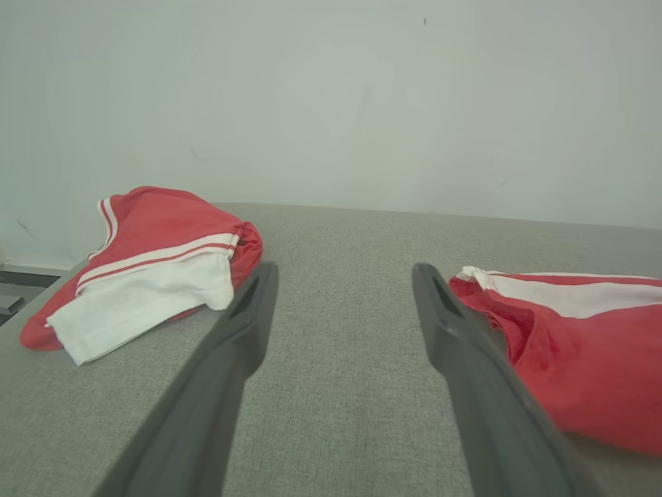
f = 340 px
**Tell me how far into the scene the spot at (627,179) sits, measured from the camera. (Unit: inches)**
It's roughly 22.8 inches from the lens.

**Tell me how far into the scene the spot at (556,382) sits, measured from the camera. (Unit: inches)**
It's roughly 7.2 inches from the lens.

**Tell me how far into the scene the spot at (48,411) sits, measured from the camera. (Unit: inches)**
It's roughly 8.1 inches from the lens.

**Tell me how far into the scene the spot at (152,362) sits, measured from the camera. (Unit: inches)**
It's roughly 9.2 inches from the lens.

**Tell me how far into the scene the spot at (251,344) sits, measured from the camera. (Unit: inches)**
It's roughly 3.3 inches from the lens.

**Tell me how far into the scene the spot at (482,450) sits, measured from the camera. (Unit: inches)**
It's roughly 2.5 inches from the lens.

